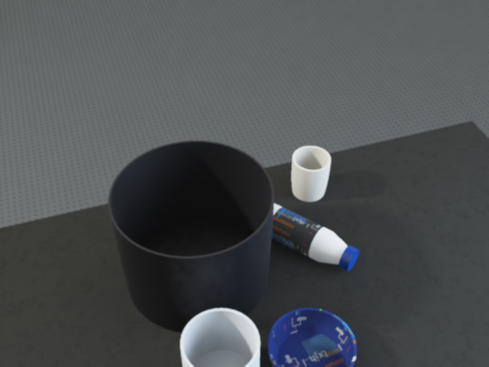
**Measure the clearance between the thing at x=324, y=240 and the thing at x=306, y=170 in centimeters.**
5.0 cm

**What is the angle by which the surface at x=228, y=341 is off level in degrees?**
90°

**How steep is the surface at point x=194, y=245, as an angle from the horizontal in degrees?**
0°

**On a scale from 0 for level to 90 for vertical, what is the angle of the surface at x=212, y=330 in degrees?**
90°

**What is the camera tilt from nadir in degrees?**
46°

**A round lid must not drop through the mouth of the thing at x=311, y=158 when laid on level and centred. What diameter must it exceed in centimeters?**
4.8 cm

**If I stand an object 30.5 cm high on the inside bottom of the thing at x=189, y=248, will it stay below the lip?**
no

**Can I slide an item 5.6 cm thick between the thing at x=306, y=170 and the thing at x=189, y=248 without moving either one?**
yes

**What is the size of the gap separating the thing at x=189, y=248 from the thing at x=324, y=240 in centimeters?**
0.7 cm

